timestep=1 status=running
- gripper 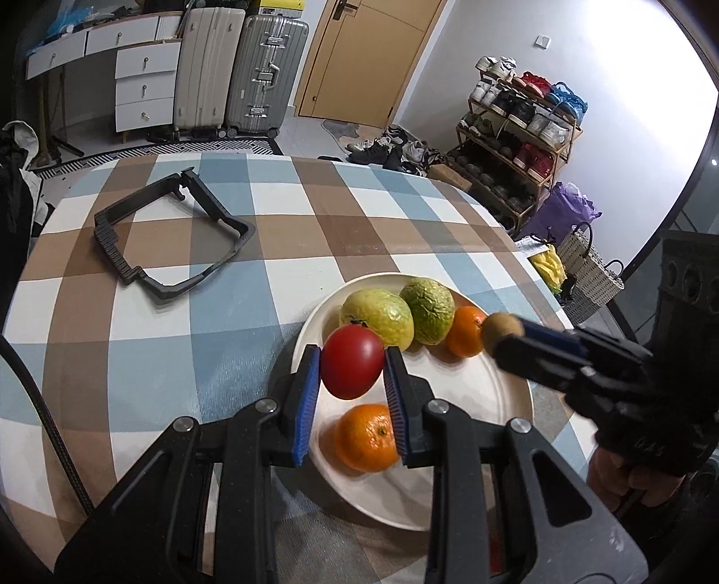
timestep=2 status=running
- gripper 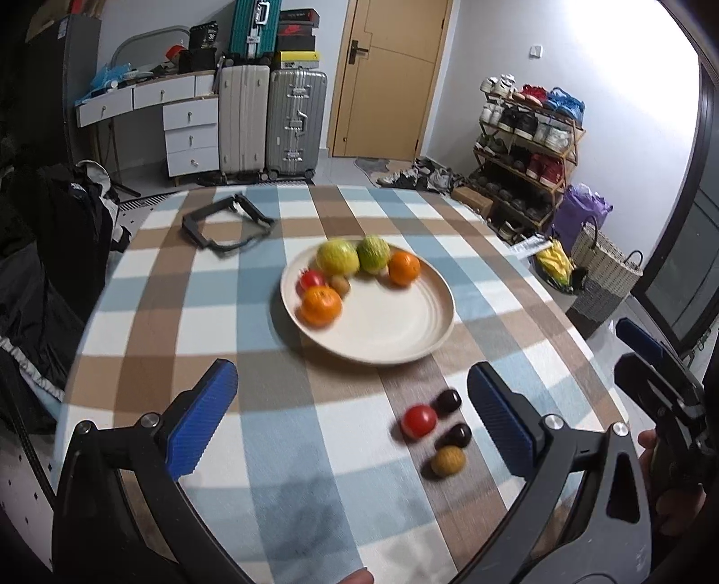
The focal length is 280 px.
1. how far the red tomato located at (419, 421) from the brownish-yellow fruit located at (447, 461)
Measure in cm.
4.2 cm or so.
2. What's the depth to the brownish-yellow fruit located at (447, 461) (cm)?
It's roughly 17.2 cm from the lens.
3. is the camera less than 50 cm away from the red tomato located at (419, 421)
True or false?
true
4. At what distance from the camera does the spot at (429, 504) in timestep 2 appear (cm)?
I'd say 16.1 cm.
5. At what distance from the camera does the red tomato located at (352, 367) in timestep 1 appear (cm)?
Looks like 11.0 cm.
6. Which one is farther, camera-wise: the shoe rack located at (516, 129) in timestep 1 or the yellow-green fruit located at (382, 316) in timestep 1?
It would be the shoe rack.
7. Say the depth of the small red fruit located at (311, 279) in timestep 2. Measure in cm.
Somewhere near 30.6 cm.
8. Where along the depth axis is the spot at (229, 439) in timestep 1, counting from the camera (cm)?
I'd estimate 6.2 cm.
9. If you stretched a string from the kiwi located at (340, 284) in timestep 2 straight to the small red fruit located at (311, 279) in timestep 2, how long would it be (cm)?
~3.3 cm
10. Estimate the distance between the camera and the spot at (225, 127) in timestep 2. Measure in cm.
Approximately 133.5 cm.
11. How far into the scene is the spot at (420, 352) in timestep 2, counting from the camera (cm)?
25.0 cm from the camera.
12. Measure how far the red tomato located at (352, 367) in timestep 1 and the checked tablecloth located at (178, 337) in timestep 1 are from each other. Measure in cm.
~12.8 cm
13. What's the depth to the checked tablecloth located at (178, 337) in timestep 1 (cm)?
About 15.9 cm from the camera.
